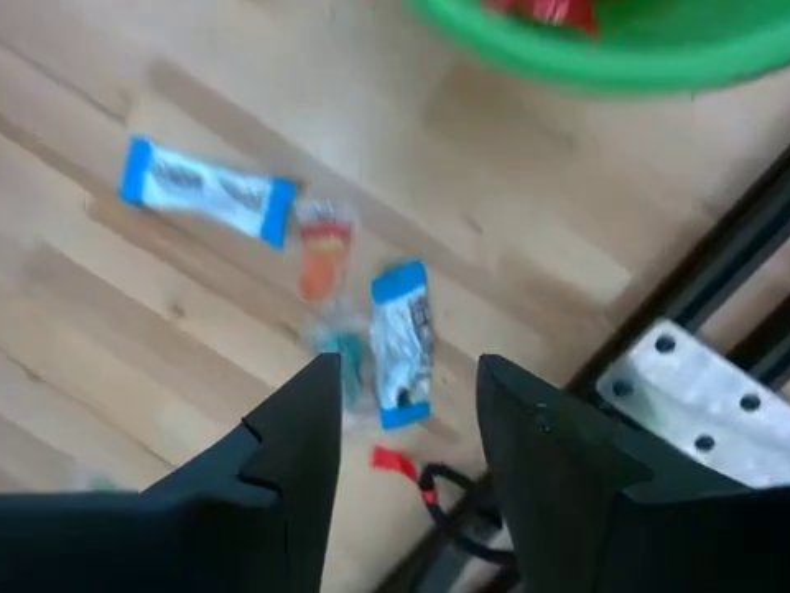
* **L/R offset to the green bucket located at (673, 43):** 6.2 centimetres to the right
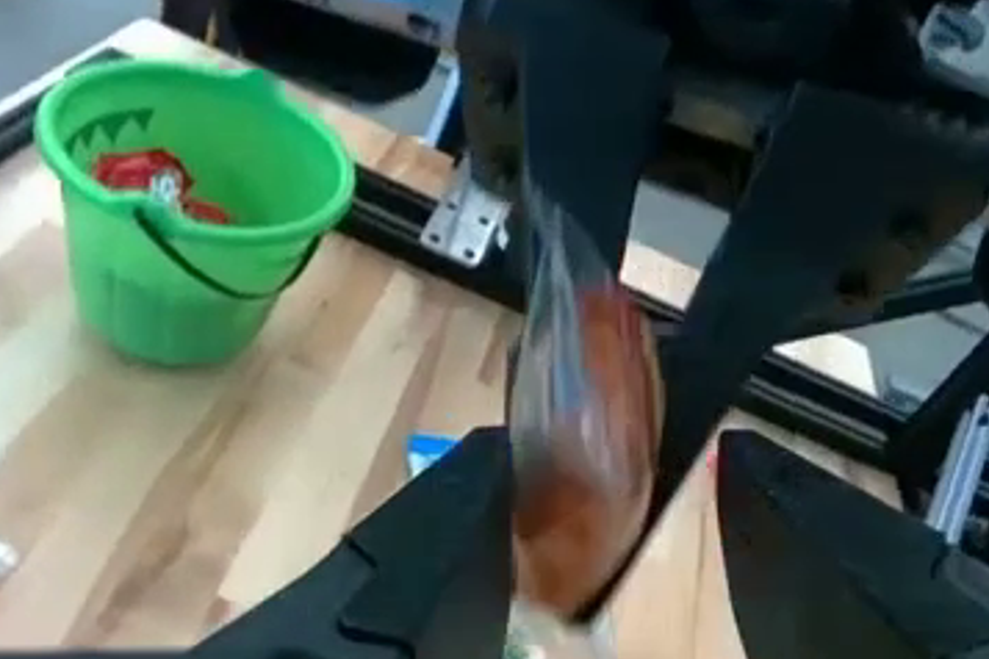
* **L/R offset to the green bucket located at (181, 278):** 19.5 centimetres to the left
